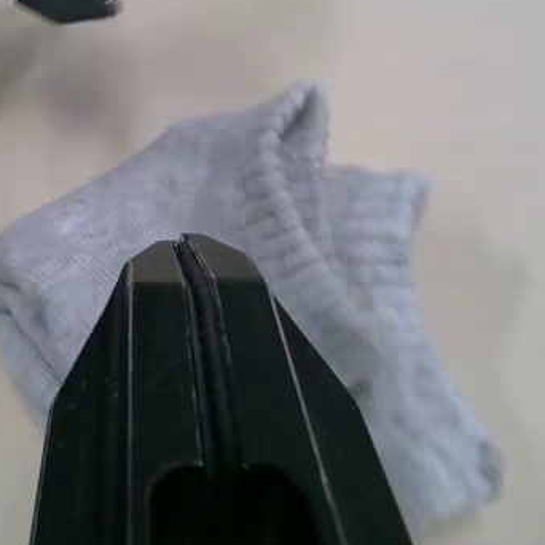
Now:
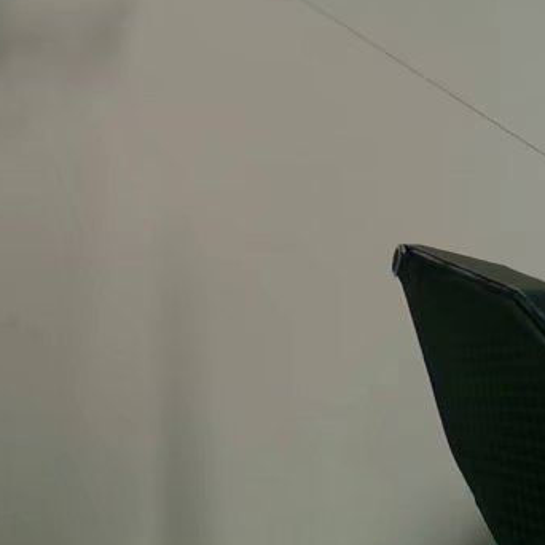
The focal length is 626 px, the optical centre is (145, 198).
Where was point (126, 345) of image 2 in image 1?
hidden
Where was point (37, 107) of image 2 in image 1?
[149, 86]
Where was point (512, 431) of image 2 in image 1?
on the gripper
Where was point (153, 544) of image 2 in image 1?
out of view
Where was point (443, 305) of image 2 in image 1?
on the gripper
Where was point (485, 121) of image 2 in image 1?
out of view
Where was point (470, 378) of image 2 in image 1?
on the gripper
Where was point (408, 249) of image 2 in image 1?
on the gripper
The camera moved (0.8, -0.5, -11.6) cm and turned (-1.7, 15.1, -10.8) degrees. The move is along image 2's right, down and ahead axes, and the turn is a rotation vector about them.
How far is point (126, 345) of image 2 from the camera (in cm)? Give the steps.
Match in image 1: hidden, so can't triangulate
Estimated depth ≈ 24.9 cm
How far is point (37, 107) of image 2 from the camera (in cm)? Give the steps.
Match in image 1: (149, 86)
Lens distortion: small
With the camera's turn undone = (149, 86) rotated by (1.7, -15.1, 10.8) degrees = (5, 50)
Parallax in y = 50 − 107 = -57 px
Pixels from centre = 50 − 198 = -148 px
Depth = (focal length × move down − pixels from centre × move ahead) / parallax = (626 × (-0.5) − (-148) × (-11.6)) / (-57) = (-313 − 1716.8) / (-57) = -2029.8 / (-57) = 35.6 cm
